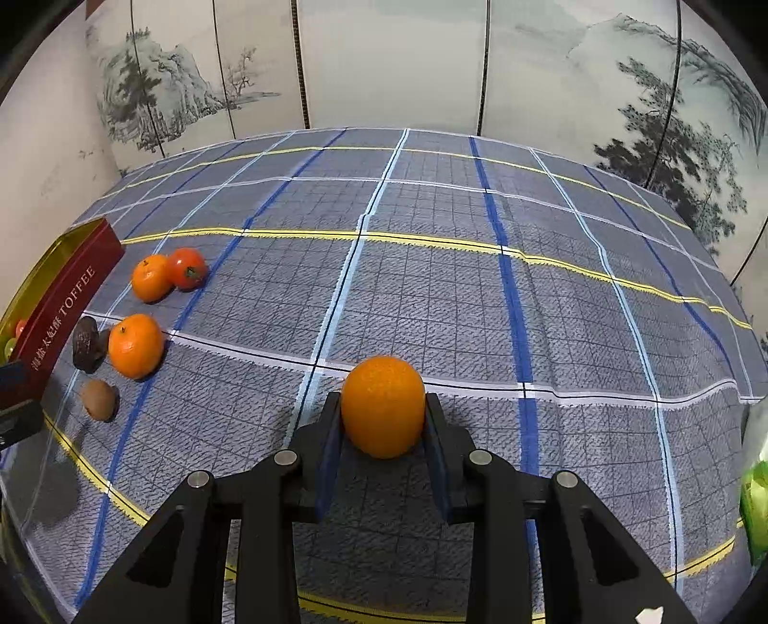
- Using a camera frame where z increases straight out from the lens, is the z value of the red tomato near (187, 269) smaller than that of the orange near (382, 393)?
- no
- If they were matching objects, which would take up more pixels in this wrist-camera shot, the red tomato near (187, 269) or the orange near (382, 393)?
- the orange
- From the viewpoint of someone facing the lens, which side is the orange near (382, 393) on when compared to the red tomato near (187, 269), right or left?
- left
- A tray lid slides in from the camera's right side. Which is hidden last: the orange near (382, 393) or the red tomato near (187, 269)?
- the red tomato
